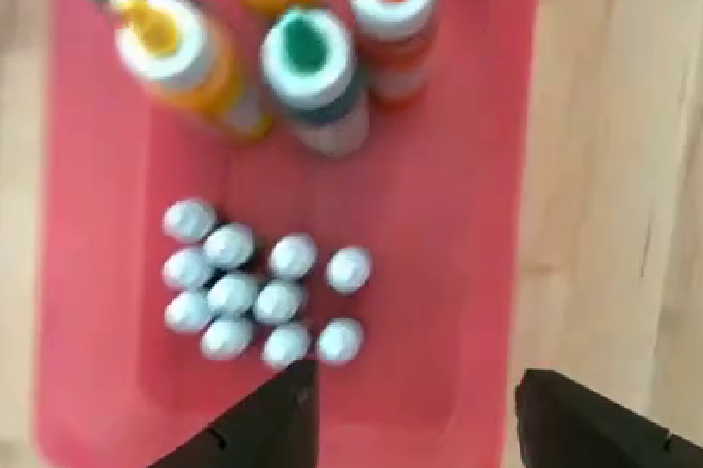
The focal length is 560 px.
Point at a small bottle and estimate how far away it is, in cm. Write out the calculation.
Position in the image: (309, 62)
Edges: (276, 94), (357, 71)
Apparent span = √((357 − 276)² + (94 − 71)²) = 84 px
True span ≈ 3.2 cm
Distance from the camera = focal length × true span / apparent span = 560 × 3.2 / 84 = 21.3 cm
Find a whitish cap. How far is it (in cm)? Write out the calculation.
Position in the image: (390, 18)
Edges: (352, 7), (435, 7)
Apparent span = 435 − 352 = 83 px
True span ≈ 2.9 cm
Distance from the camera = focal length × true span / apparent span = 560 × 2.9 / 83 = 19.6 cm
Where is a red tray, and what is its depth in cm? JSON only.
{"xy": [416, 200], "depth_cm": 28.8}
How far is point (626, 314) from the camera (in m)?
0.285
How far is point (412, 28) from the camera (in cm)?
19.8
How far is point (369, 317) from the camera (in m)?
0.284
